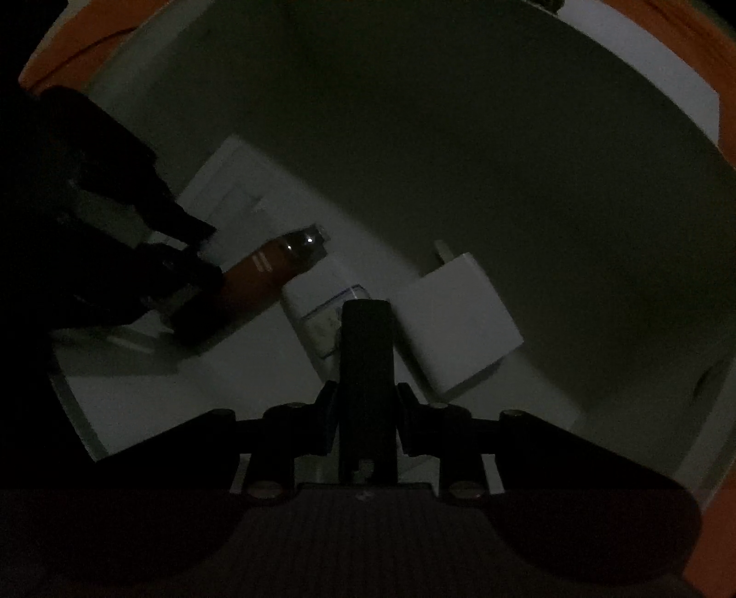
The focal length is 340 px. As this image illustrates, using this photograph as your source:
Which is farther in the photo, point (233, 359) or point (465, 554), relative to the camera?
point (233, 359)

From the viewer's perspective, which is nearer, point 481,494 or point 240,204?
point 481,494

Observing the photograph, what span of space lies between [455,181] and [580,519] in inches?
7.57

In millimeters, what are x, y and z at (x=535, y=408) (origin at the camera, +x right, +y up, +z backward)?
(93, -54, -175)

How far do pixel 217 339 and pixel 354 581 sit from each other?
0.197 meters

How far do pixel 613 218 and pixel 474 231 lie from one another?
83 millimetres

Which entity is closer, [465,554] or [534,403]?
[465,554]

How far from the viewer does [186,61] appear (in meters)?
0.145

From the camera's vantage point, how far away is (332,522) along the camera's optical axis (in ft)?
0.165

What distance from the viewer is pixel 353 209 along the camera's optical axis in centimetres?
20.2

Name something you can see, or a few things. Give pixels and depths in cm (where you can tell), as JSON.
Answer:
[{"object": "flat black bar", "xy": [366, 349], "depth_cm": 13.8}, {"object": "white cube-shaped charger", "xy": [460, 317]}, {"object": "dark cap", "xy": [188, 325], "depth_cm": 19.0}, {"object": "white storage box", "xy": [644, 229]}, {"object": "orange cloth", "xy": [60, 60]}, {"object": "white labelled bottle", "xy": [321, 322], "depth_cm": 18.3}]

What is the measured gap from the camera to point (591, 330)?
6.89 inches

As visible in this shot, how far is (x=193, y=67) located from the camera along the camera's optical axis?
15.4 centimetres

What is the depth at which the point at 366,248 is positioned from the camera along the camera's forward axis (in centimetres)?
19.9

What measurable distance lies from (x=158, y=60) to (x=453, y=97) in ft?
0.578

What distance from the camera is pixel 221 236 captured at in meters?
0.214

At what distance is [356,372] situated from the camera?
0.436ft

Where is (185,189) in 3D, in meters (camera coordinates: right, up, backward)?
(-0.146, 0.097, -0.224)
